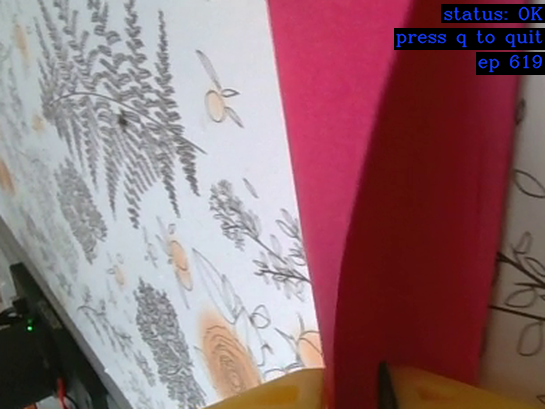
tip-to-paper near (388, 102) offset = Right: 0.4 centimetres / up: 5.0 centimetres / forward: 0.5 centimetres.
